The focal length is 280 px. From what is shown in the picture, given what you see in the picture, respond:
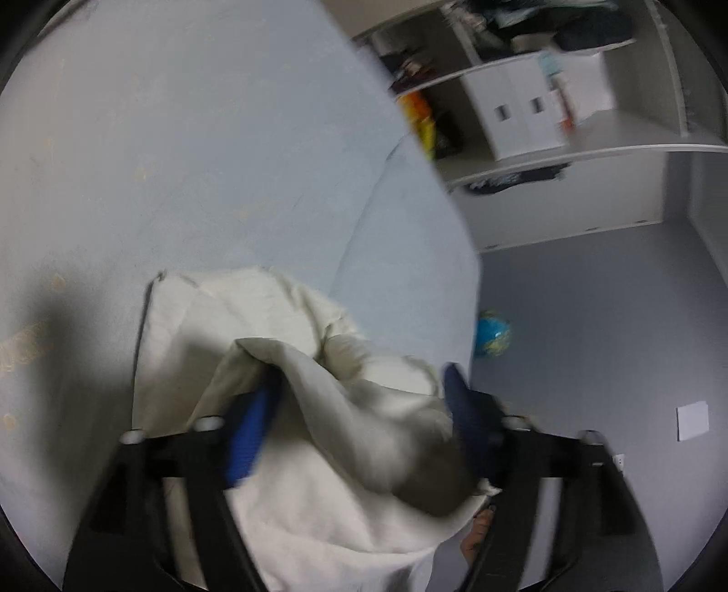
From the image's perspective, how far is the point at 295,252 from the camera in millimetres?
311

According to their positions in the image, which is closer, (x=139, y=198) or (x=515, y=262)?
(x=139, y=198)

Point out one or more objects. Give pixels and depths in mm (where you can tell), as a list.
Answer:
- cream garment (255, 310): 242 mm
- small globe (492, 336): 1526 mm
- pale blue bed (182, 137): 201 mm
- grey-blue floor (614, 342)

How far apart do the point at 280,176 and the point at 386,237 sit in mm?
234

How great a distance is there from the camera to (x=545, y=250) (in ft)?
6.544

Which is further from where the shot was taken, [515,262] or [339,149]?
[515,262]

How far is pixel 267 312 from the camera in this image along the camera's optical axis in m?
0.250

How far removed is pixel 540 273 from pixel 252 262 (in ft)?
7.379

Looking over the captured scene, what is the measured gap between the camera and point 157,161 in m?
0.179

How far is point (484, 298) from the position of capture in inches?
83.16

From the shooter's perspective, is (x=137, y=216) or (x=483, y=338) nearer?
(x=137, y=216)

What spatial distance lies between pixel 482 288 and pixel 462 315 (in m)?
1.575

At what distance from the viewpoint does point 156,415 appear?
5.97 inches

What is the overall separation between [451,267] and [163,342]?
69.9 centimetres

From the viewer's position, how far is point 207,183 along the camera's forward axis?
0.226 m

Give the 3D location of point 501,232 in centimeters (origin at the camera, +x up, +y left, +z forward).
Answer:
(54.4, -114.2, 208.6)

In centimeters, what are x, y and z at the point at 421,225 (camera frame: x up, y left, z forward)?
(16.9, -13.4, 62.7)

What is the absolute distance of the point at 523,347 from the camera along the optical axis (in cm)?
168.6
